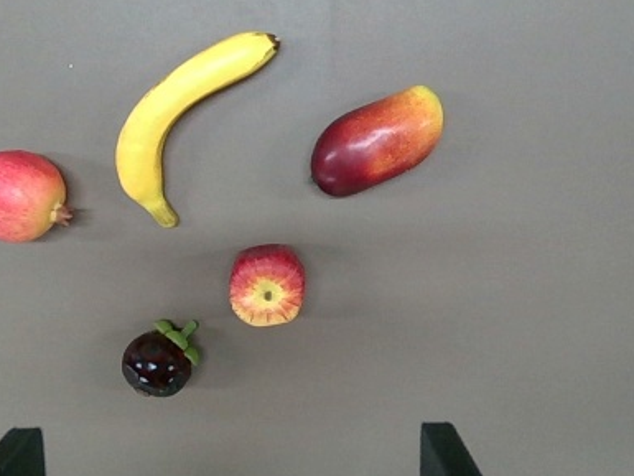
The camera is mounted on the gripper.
**Question:** will need to grip the red streaked apple near 265,289, how wide is it
**Answer:** 61 millimetres

